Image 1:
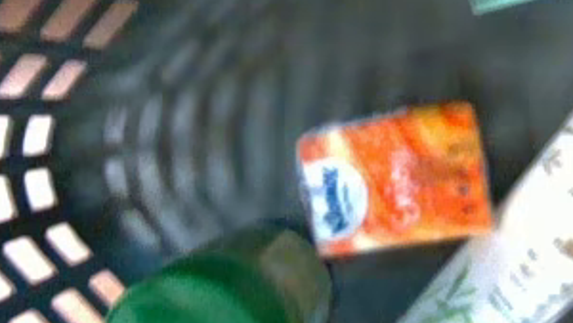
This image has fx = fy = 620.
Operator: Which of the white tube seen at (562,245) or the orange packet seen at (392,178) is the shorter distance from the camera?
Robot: The white tube
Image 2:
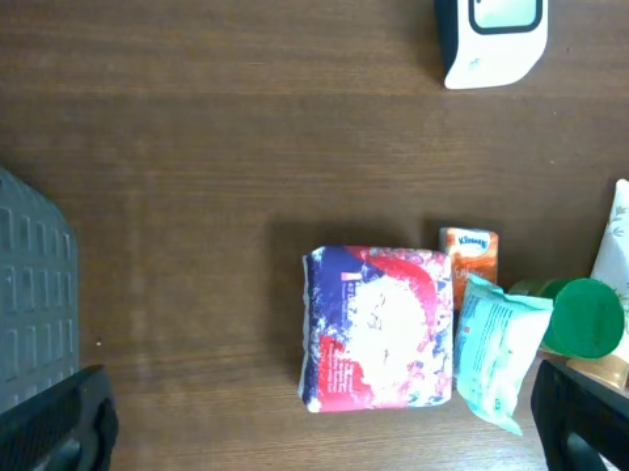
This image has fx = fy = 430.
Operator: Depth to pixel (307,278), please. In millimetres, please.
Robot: 367 mm
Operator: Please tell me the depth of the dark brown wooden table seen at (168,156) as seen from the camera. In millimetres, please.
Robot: 405 mm
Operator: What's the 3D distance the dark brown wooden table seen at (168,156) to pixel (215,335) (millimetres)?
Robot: 173 mm
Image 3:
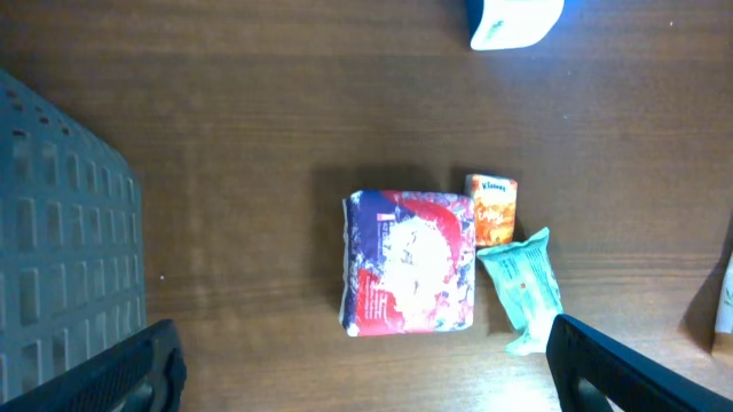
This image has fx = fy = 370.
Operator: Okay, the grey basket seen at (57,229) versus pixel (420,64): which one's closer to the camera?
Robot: The grey basket seen at (57,229)
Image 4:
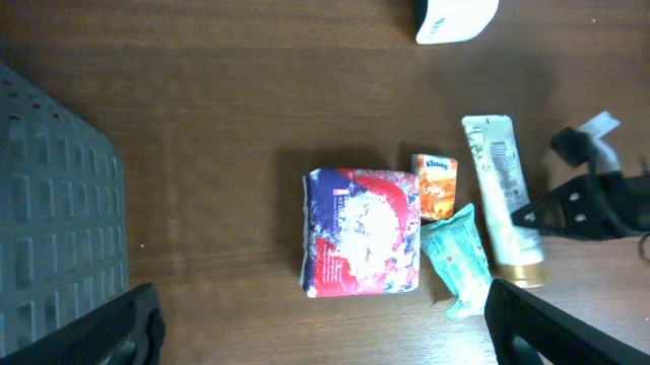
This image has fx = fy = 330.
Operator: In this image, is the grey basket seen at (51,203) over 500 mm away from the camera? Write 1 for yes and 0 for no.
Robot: 0
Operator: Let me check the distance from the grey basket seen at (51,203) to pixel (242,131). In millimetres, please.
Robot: 202 mm
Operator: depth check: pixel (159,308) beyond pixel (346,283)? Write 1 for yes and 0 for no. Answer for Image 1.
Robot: 0
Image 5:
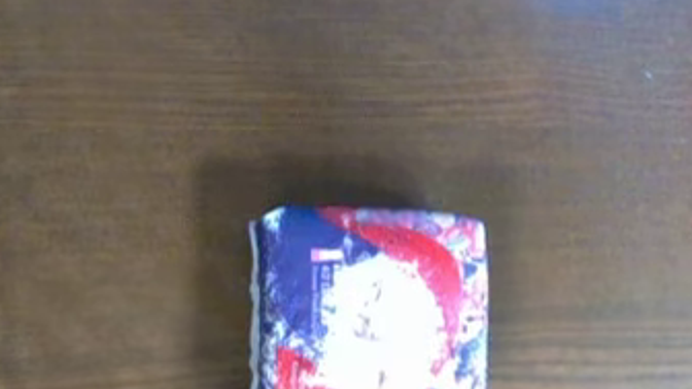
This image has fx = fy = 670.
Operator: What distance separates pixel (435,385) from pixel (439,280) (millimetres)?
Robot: 55 mm
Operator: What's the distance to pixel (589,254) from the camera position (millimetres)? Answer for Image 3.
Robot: 432 mm
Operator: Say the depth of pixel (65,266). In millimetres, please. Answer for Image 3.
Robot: 230 mm
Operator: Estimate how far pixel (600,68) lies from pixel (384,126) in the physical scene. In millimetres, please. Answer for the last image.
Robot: 154 mm
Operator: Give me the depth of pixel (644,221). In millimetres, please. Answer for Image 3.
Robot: 445 mm
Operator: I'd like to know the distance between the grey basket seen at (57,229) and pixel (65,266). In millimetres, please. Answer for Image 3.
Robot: 23 mm
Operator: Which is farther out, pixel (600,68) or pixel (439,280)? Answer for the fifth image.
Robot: Pixel (600,68)
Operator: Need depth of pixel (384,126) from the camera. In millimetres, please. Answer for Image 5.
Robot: 422 mm
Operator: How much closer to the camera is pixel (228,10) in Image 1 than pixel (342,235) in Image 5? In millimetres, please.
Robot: 61 mm
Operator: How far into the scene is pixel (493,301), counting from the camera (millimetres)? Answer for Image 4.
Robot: 91 mm
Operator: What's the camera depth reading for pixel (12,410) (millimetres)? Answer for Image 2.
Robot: 75 mm
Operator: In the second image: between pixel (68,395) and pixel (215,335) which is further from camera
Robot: Pixel (215,335)
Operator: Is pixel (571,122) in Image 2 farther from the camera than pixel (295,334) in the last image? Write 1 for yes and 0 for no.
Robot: 1
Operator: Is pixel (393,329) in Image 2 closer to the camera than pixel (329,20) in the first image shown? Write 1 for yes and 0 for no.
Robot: 0
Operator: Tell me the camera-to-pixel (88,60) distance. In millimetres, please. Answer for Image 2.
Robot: 409 mm
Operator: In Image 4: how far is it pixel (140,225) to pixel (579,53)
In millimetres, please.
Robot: 622 mm
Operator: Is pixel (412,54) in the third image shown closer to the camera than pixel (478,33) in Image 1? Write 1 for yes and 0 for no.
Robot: 0
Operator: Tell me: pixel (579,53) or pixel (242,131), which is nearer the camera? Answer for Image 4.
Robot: Pixel (242,131)
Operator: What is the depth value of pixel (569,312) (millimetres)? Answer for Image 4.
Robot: 433 mm
